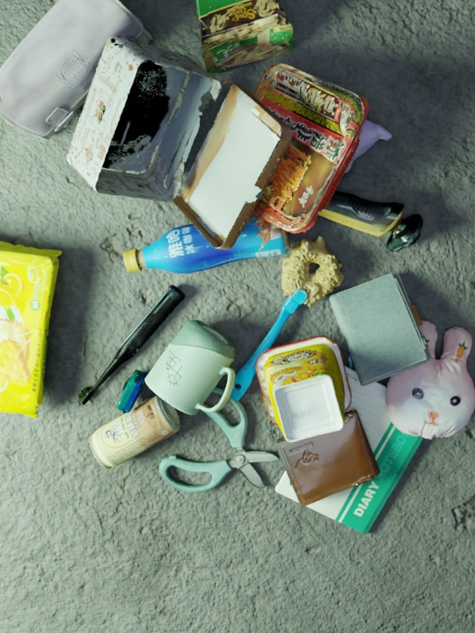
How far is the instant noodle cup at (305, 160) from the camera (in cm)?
101.9
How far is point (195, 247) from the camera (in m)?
1.038
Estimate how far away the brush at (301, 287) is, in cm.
109.4
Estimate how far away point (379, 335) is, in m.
1.066
